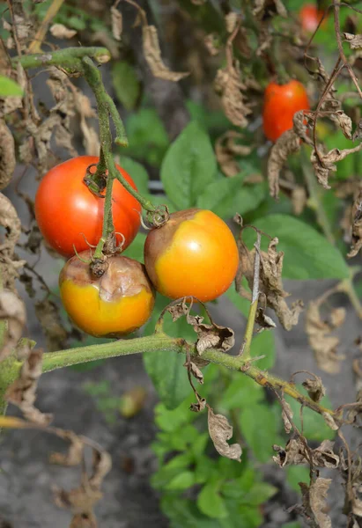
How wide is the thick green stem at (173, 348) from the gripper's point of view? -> Around 0.007 m
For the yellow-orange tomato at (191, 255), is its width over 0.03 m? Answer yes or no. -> Yes
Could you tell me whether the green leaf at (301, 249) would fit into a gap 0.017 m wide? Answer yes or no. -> No
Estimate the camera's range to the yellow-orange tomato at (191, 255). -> Around 0.502 m
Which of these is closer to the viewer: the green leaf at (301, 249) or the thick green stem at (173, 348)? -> The thick green stem
